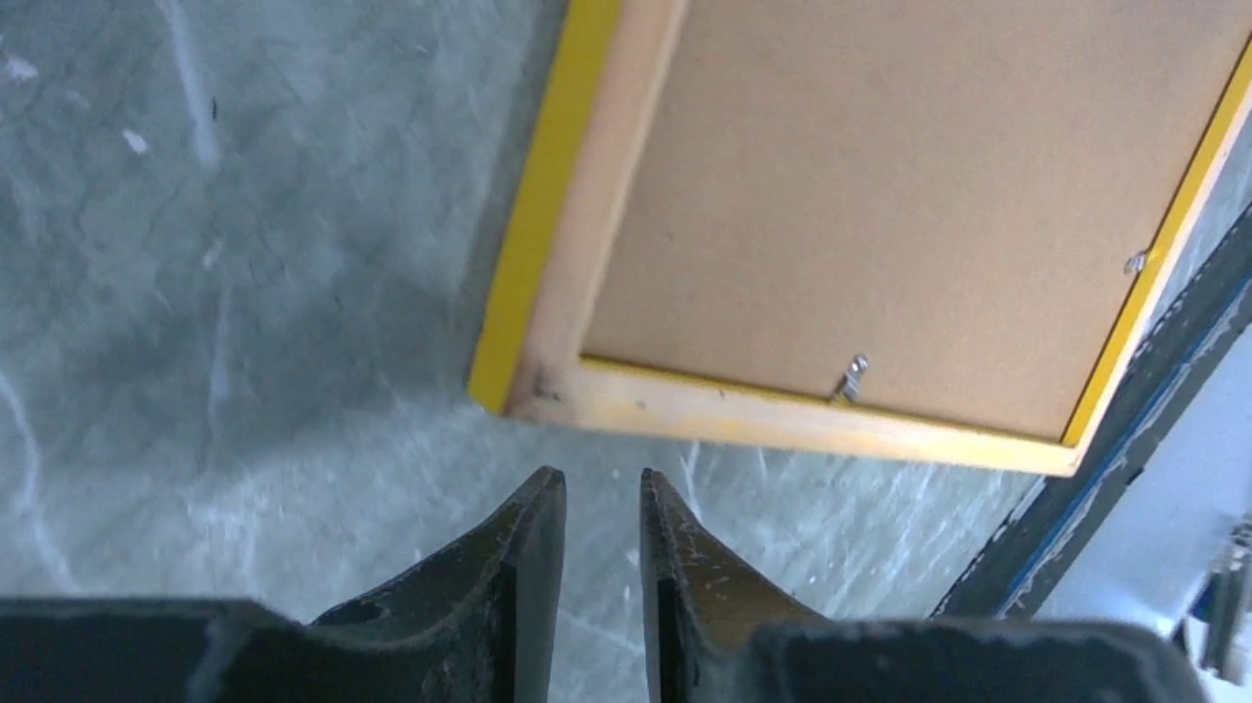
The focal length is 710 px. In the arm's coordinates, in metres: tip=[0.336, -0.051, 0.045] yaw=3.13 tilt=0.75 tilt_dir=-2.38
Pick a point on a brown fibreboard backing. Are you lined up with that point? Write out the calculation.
Brown fibreboard backing: at (914, 163)
Where the gripper would land if lowered straight down: (520, 418)
Offset right in the picture ≈ 0.133 m
Offset up in the picture ≈ 0.059 m
Picture right, in the arm's axes = (cos(yaw), sin(yaw)) = (cos(3.13), sin(3.13)) = (-1.000, 0.012)
Picture up, in the arm's axes = (-sin(yaw), cos(yaw)) = (-0.012, -1.000)
Move = offset right × picture right + offset up × picture up = 0.133 × (-1.000, 0.012) + 0.059 × (-0.012, -1.000) = (-0.134, -0.057) m
Target = tip + move = (0.336, -0.051) + (-0.134, -0.057) = (0.202, -0.108) m
Length of the move = √((-0.134)² + (-0.057)²) = 0.146 m
Lined up (within 0.02 m)? 0.146 ≥ 0.02, so no
